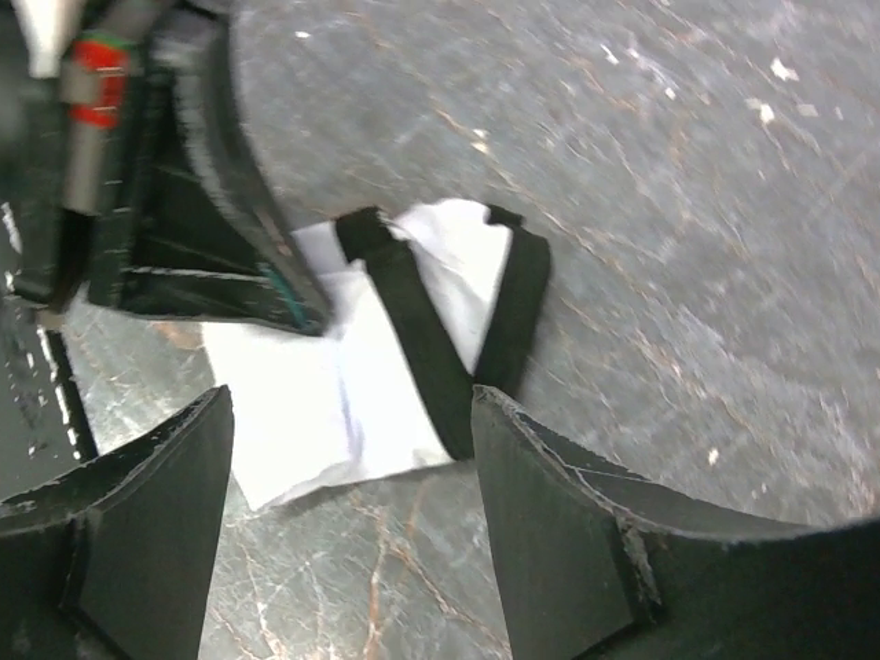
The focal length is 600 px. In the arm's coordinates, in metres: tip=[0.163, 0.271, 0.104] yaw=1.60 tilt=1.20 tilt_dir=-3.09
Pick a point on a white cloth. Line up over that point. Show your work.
White cloth: at (334, 429)
Where the gripper would land: (368, 439)
Offset right in the picture ~ -0.013 m
Offset up in the picture ~ 0.003 m
Picture right, in the arm's axes = (cos(yaw), sin(yaw)) = (cos(1.60), sin(1.60)) = (-0.029, 1.000)
Picture up, in the arm's axes = (-sin(yaw), cos(yaw)) = (-1.000, -0.029)
Move = offset right * picture right + offset up * picture up = -0.013 * (-0.029, 1.000) + 0.003 * (-1.000, -0.029) = (-0.003, -0.013) m
Goal = tip + move = (0.163, 0.271) + (-0.003, -0.013) = (0.160, 0.258) m
Distance to move = sqrt((-0.003)**2 + (-0.013)**2) = 0.013 m
Lined up before moving (within 0.02 m)? 0.013 < 0.02, so yes
